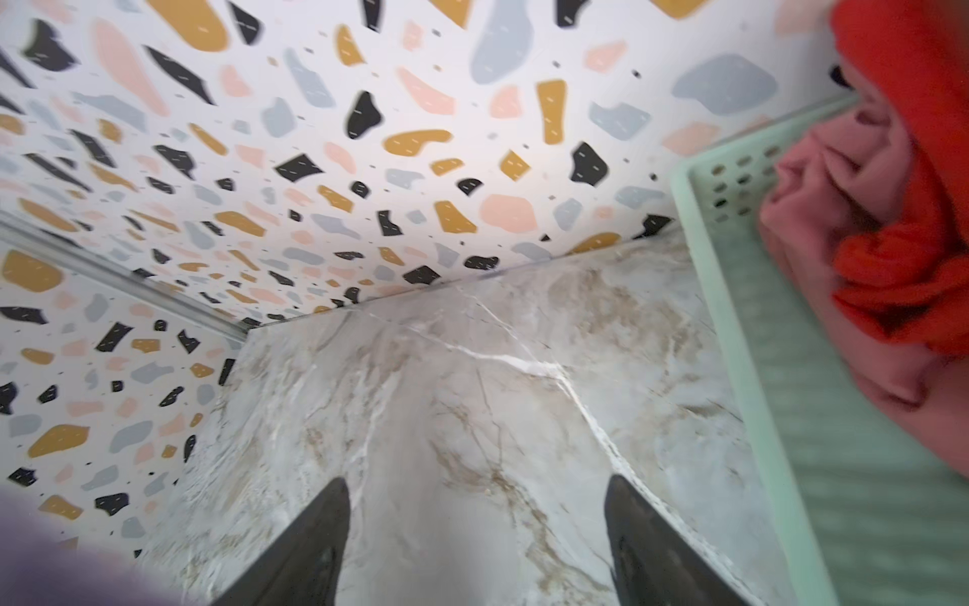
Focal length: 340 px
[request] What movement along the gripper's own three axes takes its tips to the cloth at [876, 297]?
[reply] 6.7 inches to the right, then 0.9 inches up, then 2.6 inches forward.
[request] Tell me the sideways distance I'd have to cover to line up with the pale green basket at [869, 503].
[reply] 7.9 inches to the right.
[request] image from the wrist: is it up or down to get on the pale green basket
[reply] Down.
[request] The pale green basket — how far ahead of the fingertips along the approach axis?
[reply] 1.8 inches.
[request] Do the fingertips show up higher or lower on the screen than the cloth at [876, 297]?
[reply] Lower.
